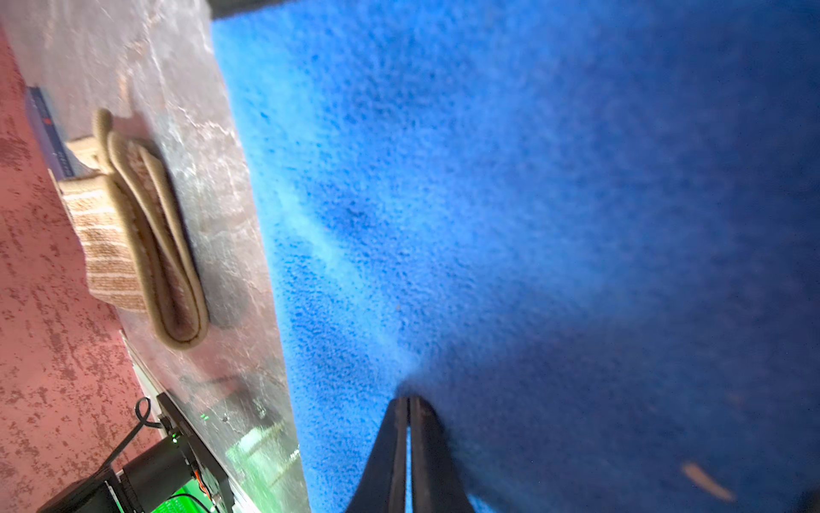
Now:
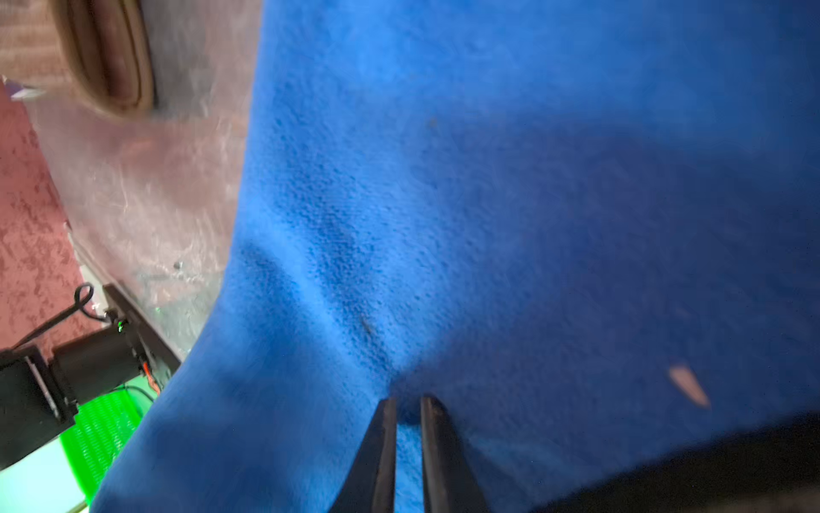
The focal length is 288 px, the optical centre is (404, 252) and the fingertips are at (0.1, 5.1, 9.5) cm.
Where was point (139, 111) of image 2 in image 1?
[198, 336]
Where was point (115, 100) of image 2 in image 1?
[182, 332]
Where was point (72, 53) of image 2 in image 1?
[151, 299]
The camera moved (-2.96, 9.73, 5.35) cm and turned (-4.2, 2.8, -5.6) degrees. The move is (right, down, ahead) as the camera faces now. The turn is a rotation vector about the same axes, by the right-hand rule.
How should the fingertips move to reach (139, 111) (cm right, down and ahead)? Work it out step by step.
Same point in image 1: (198, 336)
Lens distortion: small, but non-square pixels can throw off triangulation
Depth by eye ~ 14.4 cm
Right of the camera ~ -13.4 cm
Down from the camera ~ -6.6 cm
From the fingertips = (right, down, depth) - fingertips = (-13.4, -6.6, 14.4) - (0.1, 5.1, 9.5) = (-13.5, -11.7, 4.9) cm
Between the fingers? no
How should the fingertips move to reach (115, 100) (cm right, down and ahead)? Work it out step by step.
Same point in image 1: (182, 332)
Lens distortion: small, but non-square pixels can throw off triangulation
Depth by eye ~ 13.8 cm
Right of the camera ~ -13.9 cm
Down from the camera ~ -6.8 cm
From the fingertips = (right, down, depth) - fingertips = (-13.9, -6.8, 13.8) - (0.1, 5.1, 9.5) = (-14.0, -11.9, 4.3) cm
Between the fingers? no
